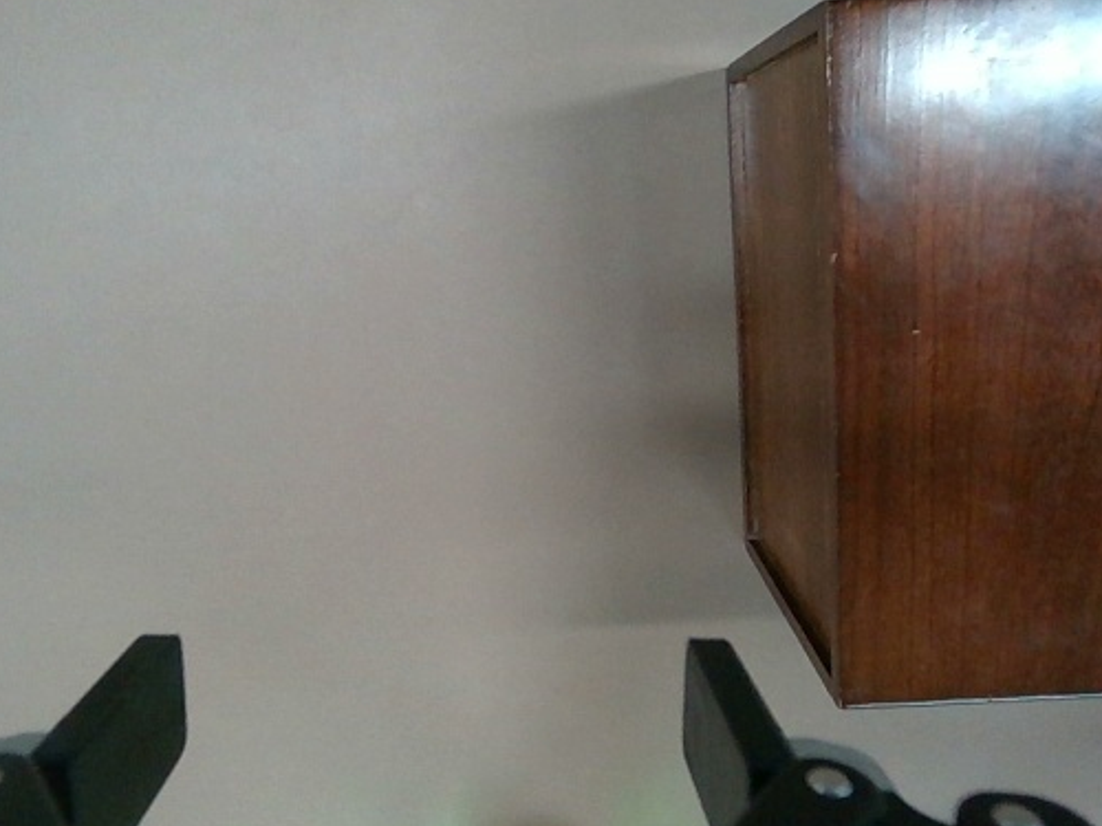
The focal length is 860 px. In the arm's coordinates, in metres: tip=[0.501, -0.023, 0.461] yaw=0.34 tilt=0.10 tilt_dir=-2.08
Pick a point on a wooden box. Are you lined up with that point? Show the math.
Wooden box: at (957, 159)
Going straight down, the gripper lands at: (520, 350)
Gap right in the image ~ 0.204 m
Gap up in the image ~ 0.113 m
Image right, in the arm's axes = (cos(yaw), sin(yaw)) = (cos(0.34), sin(0.34)) = (0.943, 0.333)
Image up, in the arm's axes = (-sin(yaw), cos(yaw)) = (-0.333, 0.943)
Move = gap right * image right + gap up * image up = 0.204 * (0.943, 0.333) + 0.113 * (-0.333, 0.943) = (0.155, 0.174) m
Target = tip + move = (0.501, -0.023) + (0.155, 0.174) = (0.656, 0.151) m
Distance to move = sqrt(0.155**2 + 0.174**2) = 0.233 m
Lined up (within 0.02 m)? 0.233 >= 0.02, so no
